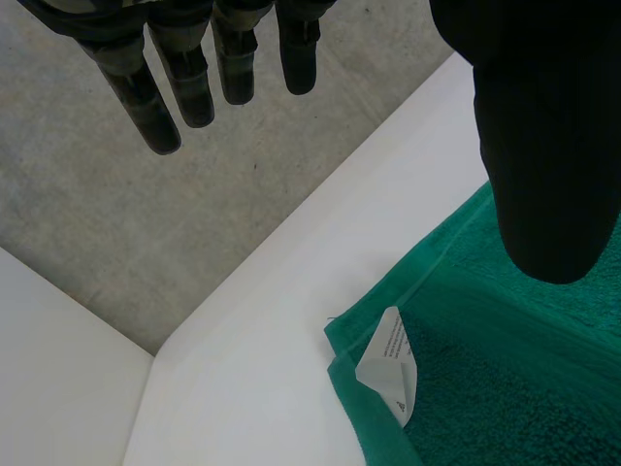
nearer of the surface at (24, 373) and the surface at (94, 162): The surface at (24, 373).
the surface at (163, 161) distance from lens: 59.6cm.
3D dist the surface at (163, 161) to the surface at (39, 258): 24.4cm.
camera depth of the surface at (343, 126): 64.9cm.
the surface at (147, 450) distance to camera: 41.1cm.
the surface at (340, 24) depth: 61.0cm.
